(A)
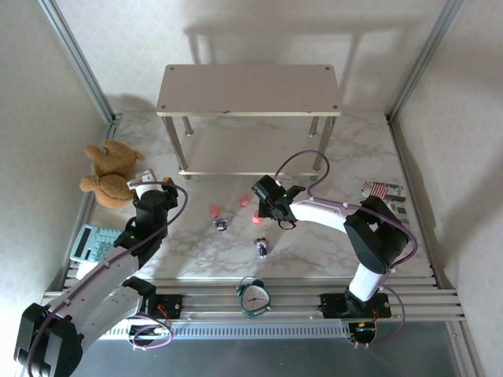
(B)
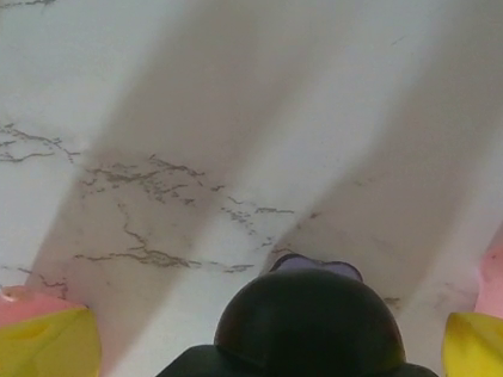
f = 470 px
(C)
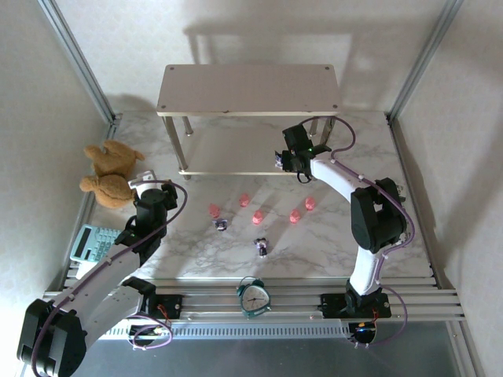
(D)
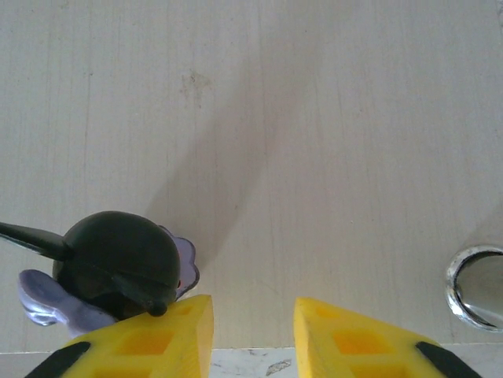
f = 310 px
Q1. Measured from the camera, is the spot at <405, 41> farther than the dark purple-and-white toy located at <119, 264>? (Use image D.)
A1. Yes

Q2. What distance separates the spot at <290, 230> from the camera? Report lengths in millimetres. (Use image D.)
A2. The spot at <290, 230> appears at a camera distance of 122 millimetres.

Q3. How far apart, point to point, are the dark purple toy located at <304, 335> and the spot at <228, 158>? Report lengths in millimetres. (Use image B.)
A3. Between the dark purple toy located at <304, 335> and the spot at <228, 158>, the distance is 56 millimetres.

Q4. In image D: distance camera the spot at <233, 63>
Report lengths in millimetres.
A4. The spot at <233, 63> has a depth from the camera of 135 millimetres.

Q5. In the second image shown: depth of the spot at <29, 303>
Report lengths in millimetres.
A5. From where the picture was taken, the spot at <29, 303> is about 109 millimetres away.

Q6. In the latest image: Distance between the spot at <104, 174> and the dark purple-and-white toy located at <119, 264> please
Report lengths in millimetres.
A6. Measured point to point, the spot at <104, 174> and the dark purple-and-white toy located at <119, 264> are 66 millimetres apart.

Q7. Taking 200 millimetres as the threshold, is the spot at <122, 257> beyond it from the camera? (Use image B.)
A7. No

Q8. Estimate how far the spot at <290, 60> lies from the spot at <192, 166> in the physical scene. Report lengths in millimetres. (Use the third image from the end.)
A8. The real-world distance between the spot at <192, 166> and the spot at <290, 60> is approximately 38 millimetres.

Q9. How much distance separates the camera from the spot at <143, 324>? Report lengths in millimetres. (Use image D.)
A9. The camera's distance to the spot at <143, 324> comes out to 72 millimetres.

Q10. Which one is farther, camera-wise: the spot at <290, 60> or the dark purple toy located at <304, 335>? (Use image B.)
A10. Of the two, the spot at <290, 60> and the dark purple toy located at <304, 335>, the farther is the spot at <290, 60>.

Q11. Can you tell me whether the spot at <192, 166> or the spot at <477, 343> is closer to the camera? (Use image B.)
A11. Of the spot at <192, 166> and the spot at <477, 343>, nearest the camera position is the spot at <477, 343>.

